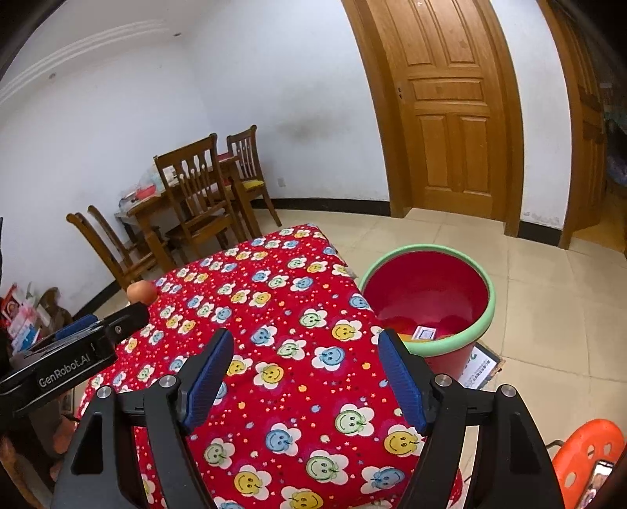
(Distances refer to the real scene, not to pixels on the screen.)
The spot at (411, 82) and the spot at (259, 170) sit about 4.5 feet from each other.
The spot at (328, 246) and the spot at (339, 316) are 0.7 feet apart.
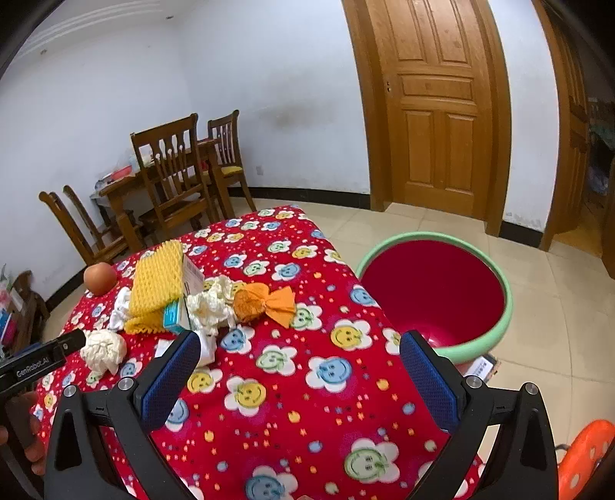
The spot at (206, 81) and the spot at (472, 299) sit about 9.3 feet from each other.
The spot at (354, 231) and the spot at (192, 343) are 4.9 feet apart.
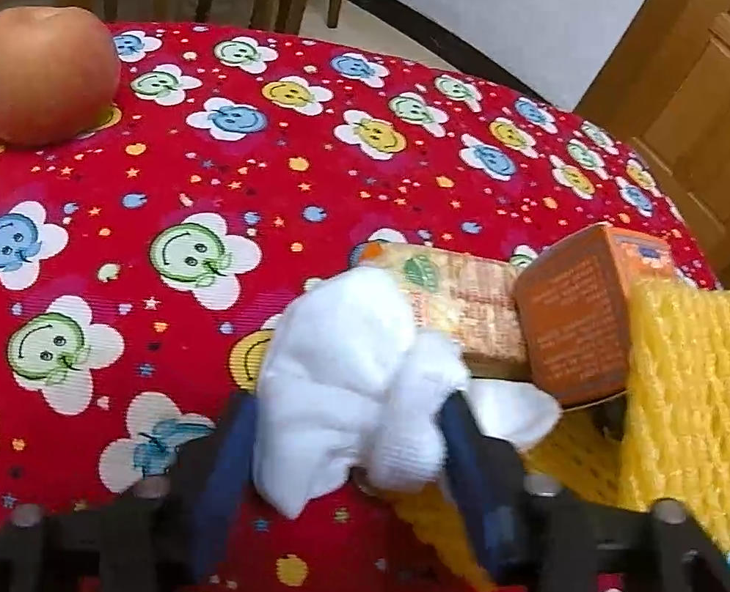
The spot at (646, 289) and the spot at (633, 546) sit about 0.2 feet from each other.
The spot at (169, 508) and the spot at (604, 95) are 5.7 feet apart.
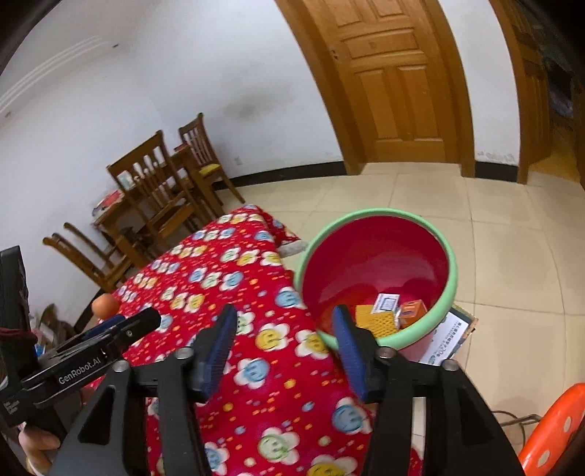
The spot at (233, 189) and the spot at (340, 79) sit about 4.3 feet from each other.
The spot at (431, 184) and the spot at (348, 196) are 1.9 feet apart.
